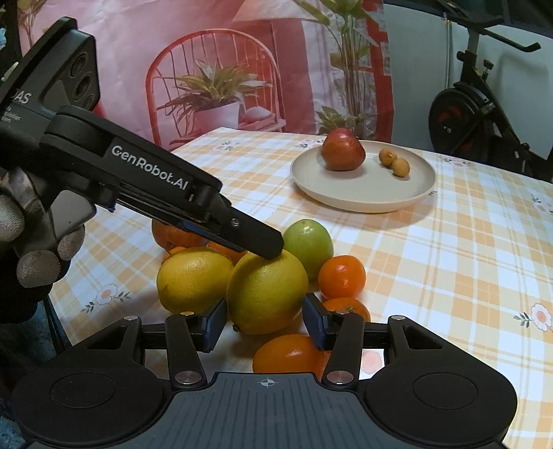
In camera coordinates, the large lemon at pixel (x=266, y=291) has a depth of 14.5 cm.
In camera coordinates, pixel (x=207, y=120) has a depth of 70.7 cm.
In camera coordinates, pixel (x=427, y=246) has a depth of 21.7 cm.
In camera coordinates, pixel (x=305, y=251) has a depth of 19.4 cm.
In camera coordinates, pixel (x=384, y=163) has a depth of 33.8 cm.
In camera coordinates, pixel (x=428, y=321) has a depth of 16.1 cm.
